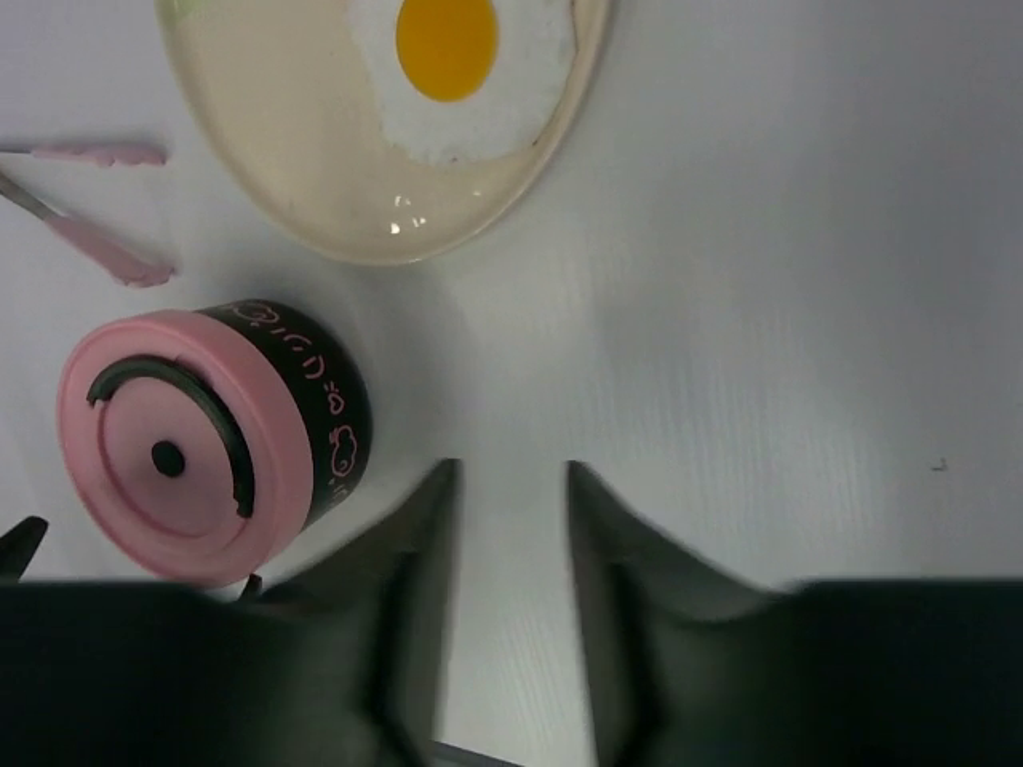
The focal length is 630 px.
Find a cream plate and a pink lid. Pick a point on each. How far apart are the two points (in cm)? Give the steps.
Cream plate: at (272, 72), depth: about 26.0 cm
Pink lid: at (147, 462), depth: about 27.2 cm
Gap across the image: about 17.5 cm
Depth gap = 27.2 - 26.0 = 1.2 cm
Straight-line distance = sqrt(gap across the image^2 + depth gap^2) = sqrt(17.5^2 + 1.2^2) = 17.5 cm
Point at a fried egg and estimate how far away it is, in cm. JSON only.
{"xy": [467, 72], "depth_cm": 21.2}
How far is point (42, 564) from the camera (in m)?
0.582
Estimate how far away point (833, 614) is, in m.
0.033
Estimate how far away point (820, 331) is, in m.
0.200
